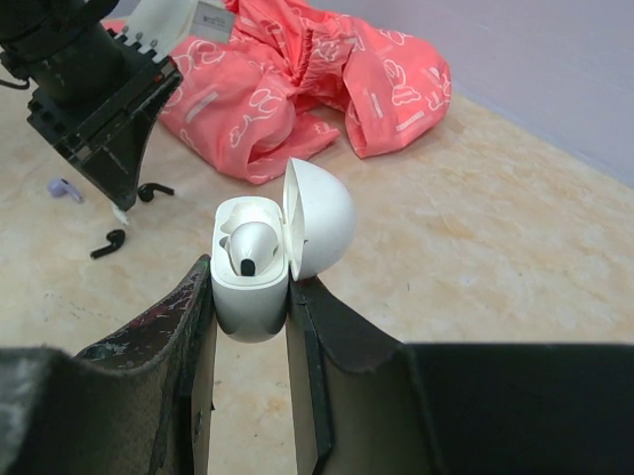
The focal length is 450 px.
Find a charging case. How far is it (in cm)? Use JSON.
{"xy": [315, 223], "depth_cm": 10.8}
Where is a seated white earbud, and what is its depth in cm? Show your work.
Position in the image: (251, 246)
Edges: (228, 256), (278, 240)
Span in pixels = √((278 − 228)² + (256 − 240)²) = 52 px
Real span ≈ 1.4 cm
Depth = focal length × real span ÷ span in pixels = 450 × 1.4 ÷ 52 = 12.1 cm
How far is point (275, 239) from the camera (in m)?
0.119
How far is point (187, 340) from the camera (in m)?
0.085
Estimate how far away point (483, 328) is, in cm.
34.9
